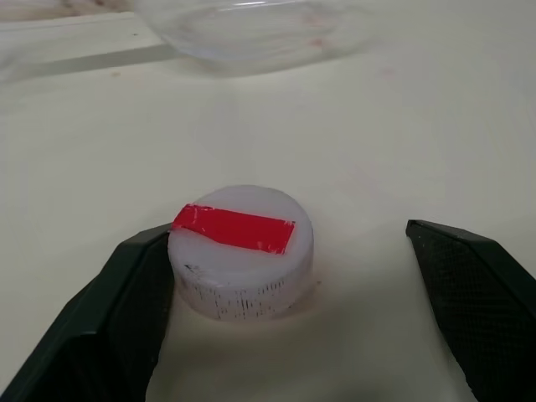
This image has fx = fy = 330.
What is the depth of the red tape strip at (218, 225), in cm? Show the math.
True span: about 2.9 cm
Edges: (175, 218), (289, 238)
Span in the image = sqrt((289 - 175)^2 + (238 - 218)^2) = 116 px
Distance from the camera = focal length * true span / span in the image = 330 * 2.9 / 116 = 8.2 cm
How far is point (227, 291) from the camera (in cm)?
7.4
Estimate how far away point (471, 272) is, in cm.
7.0
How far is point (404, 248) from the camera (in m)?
0.098
